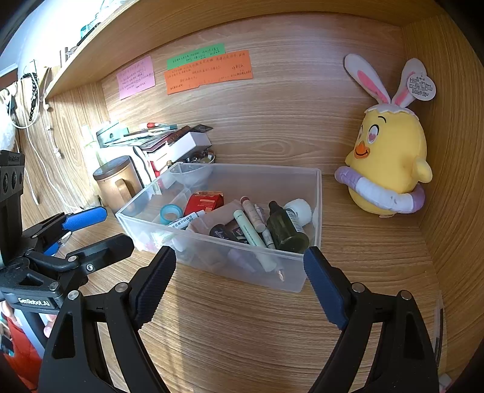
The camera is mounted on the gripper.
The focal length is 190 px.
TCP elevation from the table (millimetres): 94
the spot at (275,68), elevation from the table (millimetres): 226
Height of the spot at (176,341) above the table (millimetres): 0
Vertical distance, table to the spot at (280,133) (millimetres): 92
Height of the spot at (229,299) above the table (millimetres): 0
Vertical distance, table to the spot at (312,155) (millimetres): 44
